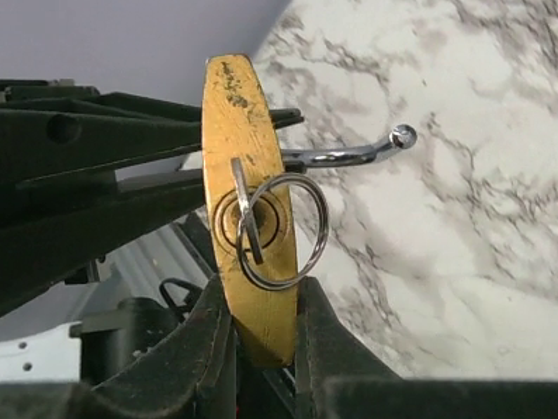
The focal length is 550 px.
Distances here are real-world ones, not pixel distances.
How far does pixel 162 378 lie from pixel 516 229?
13.56 inches

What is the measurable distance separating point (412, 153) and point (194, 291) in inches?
10.27

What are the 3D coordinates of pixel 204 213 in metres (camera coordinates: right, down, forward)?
(-0.080, 0.004, 0.599)

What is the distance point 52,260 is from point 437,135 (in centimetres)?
34.9

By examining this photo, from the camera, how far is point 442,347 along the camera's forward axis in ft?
1.259

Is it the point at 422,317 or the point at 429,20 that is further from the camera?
the point at 429,20

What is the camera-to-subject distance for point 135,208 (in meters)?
0.170

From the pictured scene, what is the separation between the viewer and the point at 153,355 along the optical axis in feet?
0.305

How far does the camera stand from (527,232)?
369mm

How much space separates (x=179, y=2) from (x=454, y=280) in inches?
16.38

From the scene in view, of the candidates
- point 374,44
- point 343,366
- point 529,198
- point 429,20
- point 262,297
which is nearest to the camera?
point 343,366

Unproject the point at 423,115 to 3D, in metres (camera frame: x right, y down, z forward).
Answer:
(0.120, -0.077, 0.453)

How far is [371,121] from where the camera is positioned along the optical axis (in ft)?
1.596

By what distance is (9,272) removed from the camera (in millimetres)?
146

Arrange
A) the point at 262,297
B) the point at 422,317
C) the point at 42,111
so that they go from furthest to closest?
the point at 422,317
the point at 42,111
the point at 262,297

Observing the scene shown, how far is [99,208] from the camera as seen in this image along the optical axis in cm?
16.4

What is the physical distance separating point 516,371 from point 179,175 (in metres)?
0.265

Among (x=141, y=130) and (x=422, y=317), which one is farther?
(x=422, y=317)

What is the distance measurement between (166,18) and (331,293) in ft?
1.154

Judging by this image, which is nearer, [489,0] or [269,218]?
[269,218]

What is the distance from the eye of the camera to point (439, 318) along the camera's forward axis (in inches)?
15.42

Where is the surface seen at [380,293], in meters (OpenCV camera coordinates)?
(0.079, 0.066, 0.430)

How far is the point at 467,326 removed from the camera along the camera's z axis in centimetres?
37.7
